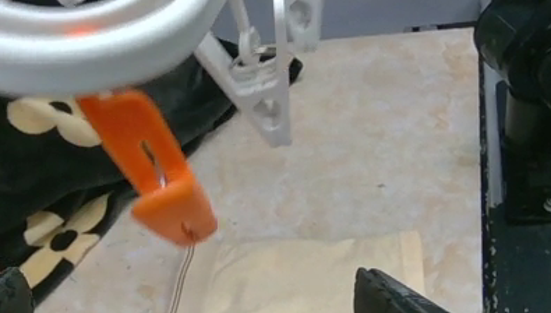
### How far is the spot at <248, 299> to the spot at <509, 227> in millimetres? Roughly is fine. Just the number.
221

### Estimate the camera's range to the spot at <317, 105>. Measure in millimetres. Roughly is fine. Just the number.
704

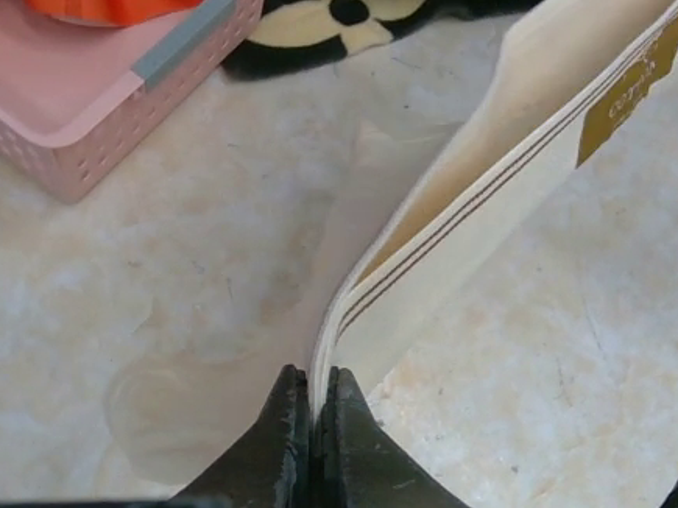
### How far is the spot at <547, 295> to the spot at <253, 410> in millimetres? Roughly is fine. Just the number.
215

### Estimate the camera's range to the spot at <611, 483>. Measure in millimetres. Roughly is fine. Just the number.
416

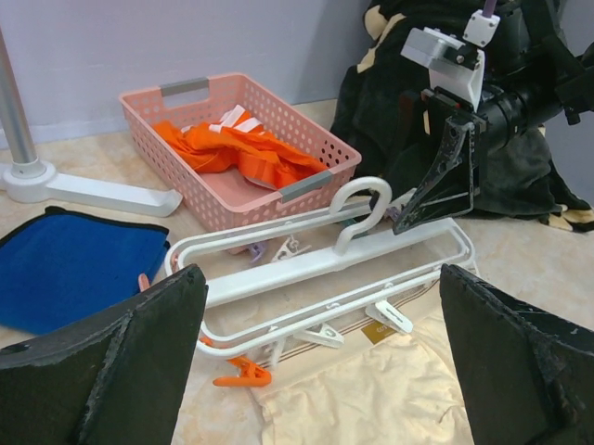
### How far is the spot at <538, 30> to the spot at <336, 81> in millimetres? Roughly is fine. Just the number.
565

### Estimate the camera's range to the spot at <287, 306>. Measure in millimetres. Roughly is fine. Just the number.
450

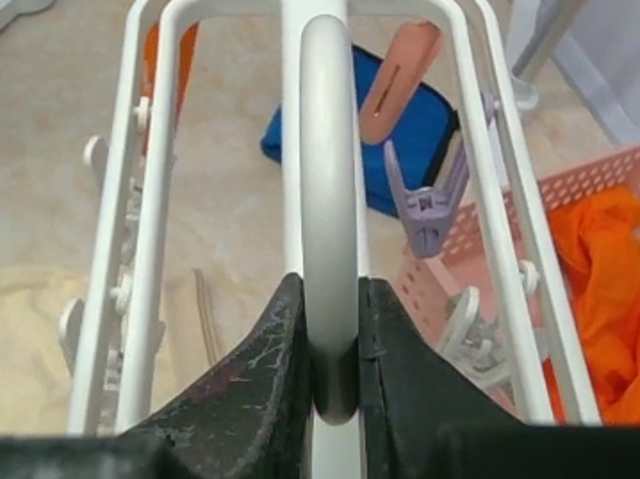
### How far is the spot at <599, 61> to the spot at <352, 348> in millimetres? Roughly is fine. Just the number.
789

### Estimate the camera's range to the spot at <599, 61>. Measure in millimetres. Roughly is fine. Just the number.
821

